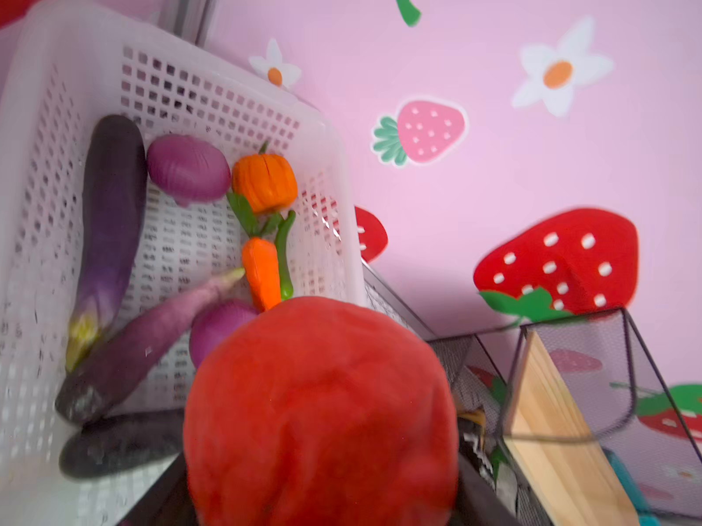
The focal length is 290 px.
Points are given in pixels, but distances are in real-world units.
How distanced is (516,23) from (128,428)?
40.9 centimetres

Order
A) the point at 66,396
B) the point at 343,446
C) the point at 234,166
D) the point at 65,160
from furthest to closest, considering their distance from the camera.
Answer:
1. the point at 234,166
2. the point at 65,160
3. the point at 66,396
4. the point at 343,446

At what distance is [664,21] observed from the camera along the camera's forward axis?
0.771ft

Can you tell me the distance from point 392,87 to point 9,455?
38.6cm

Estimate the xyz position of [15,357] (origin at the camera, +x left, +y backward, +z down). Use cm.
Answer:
(18.6, -14.1, 4.8)

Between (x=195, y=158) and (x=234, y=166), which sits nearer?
(x=195, y=158)

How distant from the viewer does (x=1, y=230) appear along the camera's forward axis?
0.448 feet

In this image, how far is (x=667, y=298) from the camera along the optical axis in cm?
36.9

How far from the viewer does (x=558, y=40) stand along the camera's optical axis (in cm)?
25.5

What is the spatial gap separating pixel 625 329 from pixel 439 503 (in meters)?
0.477

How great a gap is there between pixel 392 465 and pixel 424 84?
0.315 meters

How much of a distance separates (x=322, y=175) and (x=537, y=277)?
0.301 m

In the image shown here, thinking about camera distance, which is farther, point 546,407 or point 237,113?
point 546,407

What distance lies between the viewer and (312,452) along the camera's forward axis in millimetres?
59

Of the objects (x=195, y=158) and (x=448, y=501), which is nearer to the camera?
(x=448, y=501)

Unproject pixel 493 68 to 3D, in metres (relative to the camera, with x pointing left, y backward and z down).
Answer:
(-0.120, -0.277, -0.157)

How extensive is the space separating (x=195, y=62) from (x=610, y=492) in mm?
640

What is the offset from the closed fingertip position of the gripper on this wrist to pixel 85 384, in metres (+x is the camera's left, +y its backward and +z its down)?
(0.169, -0.087, 0.022)

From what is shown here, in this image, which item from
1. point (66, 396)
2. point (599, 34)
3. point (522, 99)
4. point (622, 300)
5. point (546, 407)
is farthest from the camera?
point (622, 300)

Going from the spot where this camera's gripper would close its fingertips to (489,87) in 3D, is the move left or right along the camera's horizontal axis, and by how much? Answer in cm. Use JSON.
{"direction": "right", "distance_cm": 13.3}

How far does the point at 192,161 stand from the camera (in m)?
0.251

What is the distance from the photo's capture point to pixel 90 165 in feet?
0.717

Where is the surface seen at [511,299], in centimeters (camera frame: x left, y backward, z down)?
(-22.4, -44.5, 5.0)

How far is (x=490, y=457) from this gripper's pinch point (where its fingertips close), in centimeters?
38.0

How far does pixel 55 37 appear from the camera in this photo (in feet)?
0.593

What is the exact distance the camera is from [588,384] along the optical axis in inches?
19.93

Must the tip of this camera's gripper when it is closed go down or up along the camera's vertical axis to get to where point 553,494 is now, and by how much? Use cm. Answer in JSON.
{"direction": "down", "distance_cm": 15.7}
